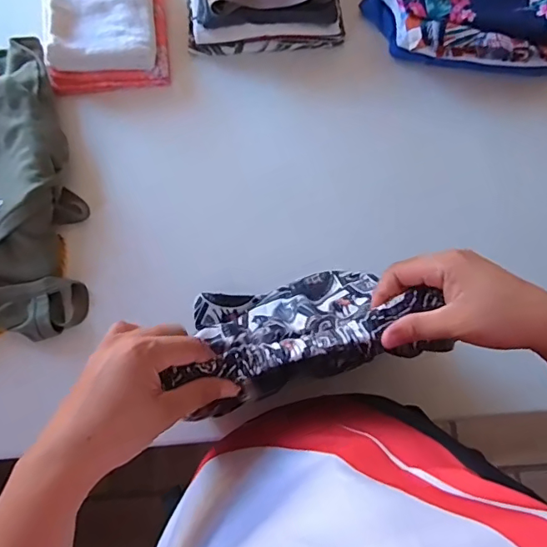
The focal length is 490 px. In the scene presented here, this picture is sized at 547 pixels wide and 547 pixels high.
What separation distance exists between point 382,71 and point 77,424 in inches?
27.61

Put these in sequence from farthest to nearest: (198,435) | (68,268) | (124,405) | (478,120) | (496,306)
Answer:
(478,120), (68,268), (198,435), (496,306), (124,405)

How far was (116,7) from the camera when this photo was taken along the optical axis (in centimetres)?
68.7

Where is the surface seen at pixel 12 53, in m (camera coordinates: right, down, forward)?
(-0.366, -0.309, 0.688)

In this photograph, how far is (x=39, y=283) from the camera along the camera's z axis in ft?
1.964

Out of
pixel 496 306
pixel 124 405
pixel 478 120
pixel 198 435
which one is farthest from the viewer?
pixel 478 120

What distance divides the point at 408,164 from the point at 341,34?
0.229 metres

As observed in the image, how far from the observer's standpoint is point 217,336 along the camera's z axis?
509mm

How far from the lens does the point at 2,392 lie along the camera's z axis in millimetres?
615

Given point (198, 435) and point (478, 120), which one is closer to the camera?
point (198, 435)

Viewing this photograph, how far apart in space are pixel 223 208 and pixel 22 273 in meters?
0.340

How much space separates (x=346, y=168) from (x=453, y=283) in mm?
535

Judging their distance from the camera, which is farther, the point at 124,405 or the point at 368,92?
the point at 368,92

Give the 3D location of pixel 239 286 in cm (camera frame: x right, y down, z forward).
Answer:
(-6.0, 2.3, 87.0)

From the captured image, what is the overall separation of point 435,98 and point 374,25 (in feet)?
0.478

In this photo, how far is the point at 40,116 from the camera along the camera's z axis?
0.632 metres

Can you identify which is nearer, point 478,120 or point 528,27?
point 528,27

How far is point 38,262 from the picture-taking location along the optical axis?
614 millimetres

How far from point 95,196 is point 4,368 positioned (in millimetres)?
255

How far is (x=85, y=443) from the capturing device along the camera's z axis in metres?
0.289

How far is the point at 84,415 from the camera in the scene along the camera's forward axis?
0.293 m

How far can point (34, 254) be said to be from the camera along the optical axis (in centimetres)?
61.0

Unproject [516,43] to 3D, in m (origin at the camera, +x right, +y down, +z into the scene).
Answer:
(0.325, -0.308, 0.662)
